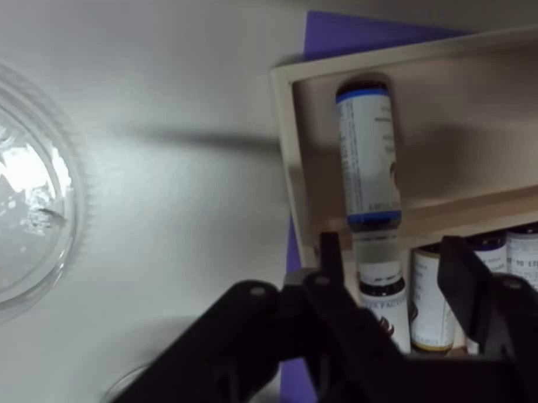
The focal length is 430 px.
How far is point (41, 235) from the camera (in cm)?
20.2
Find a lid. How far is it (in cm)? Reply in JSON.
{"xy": [6, 174], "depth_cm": 19.1}
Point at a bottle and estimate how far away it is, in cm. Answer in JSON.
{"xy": [363, 100], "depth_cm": 19.6}
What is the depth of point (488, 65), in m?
0.214
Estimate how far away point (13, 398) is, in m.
0.224
